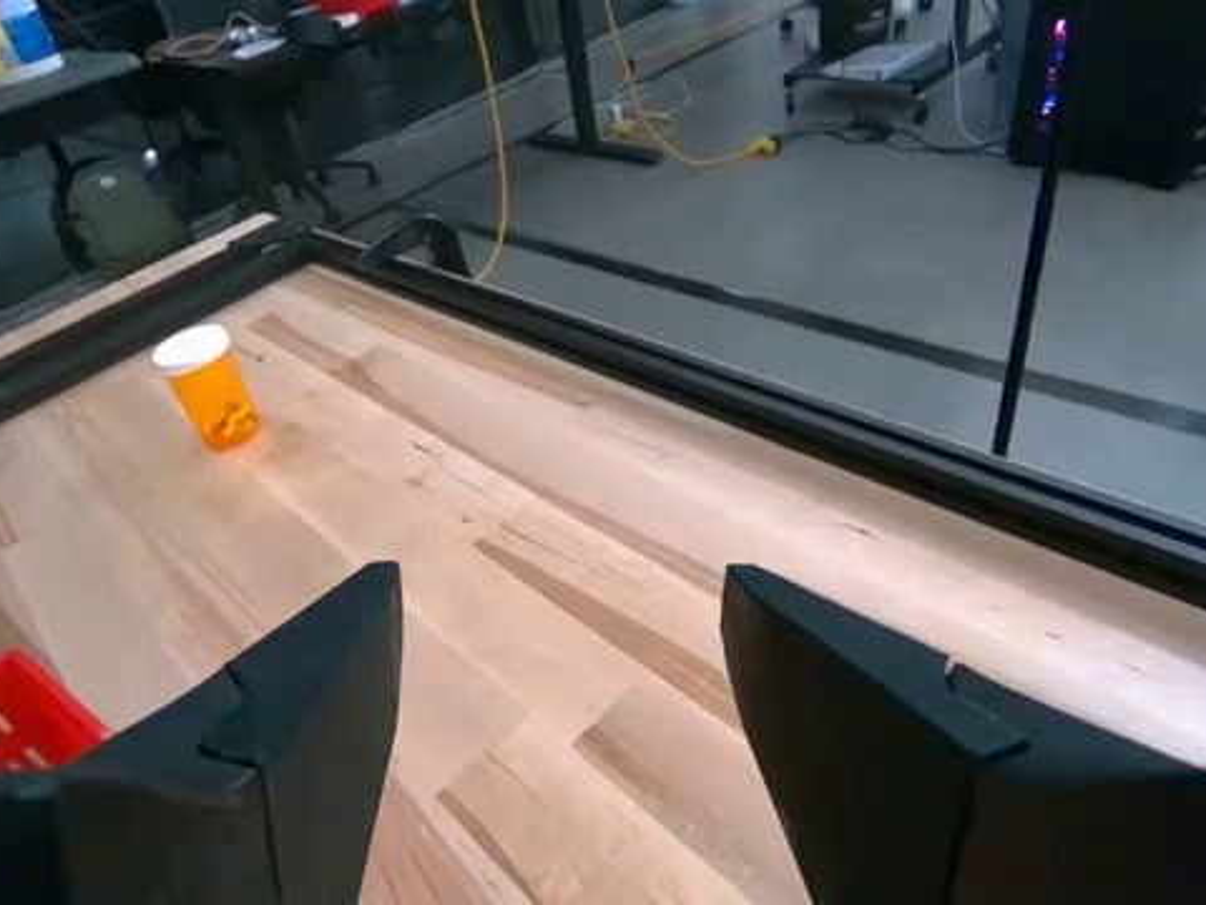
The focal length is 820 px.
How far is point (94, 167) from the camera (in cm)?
339.0
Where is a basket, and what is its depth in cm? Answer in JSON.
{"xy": [11, 725], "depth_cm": 31.4}
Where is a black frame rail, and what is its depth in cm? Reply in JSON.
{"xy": [1177, 556], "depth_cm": 28.4}
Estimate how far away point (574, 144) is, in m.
3.537
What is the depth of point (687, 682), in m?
0.308
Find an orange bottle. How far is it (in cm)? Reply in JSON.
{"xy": [194, 355], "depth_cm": 47.7}
